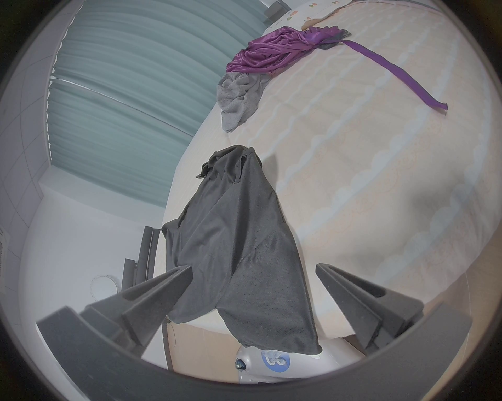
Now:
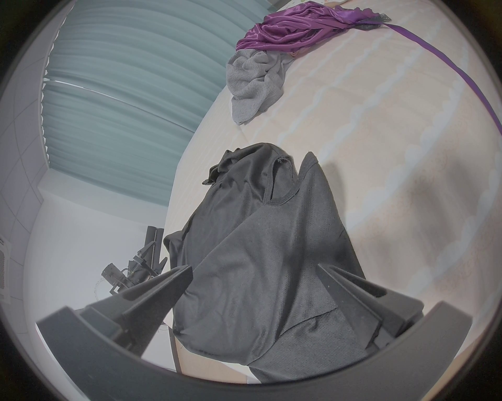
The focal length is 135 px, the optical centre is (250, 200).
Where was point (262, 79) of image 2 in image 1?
[242, 98]
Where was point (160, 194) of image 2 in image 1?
[157, 194]
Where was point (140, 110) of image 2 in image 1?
[143, 114]
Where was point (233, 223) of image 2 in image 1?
[216, 202]
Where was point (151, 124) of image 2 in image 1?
[152, 127]
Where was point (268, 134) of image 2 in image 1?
[243, 139]
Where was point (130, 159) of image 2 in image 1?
[131, 160]
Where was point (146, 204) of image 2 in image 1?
[143, 204]
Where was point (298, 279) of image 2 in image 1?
[247, 225]
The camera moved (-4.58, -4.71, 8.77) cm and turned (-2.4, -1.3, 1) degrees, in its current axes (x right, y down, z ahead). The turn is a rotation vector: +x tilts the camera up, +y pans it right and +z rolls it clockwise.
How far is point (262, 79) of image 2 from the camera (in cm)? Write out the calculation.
In image 1: (242, 98)
Lens distortion: too large to triangulate
Depth ≈ 22.8 cm
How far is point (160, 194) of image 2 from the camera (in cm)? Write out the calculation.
In image 1: (157, 194)
Lens distortion: too large to triangulate
Depth ≈ 211.7 cm
